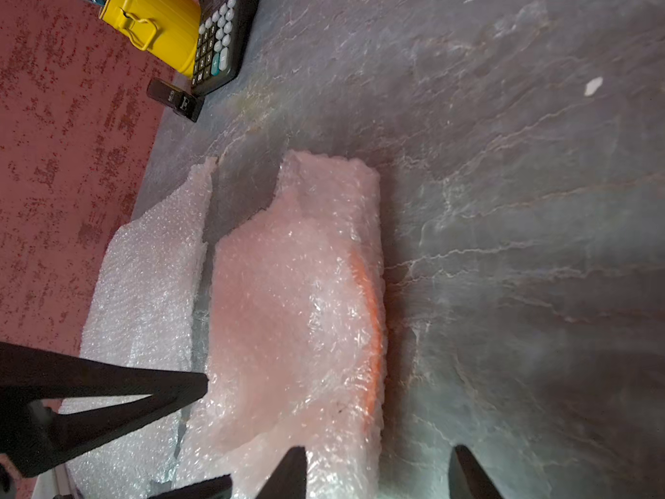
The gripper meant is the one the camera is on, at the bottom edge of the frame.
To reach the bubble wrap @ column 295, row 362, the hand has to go left.
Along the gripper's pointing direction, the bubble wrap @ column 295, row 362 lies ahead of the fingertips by 75 mm.
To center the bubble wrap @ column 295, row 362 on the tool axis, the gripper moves 42 mm to the left and 25 mm down.
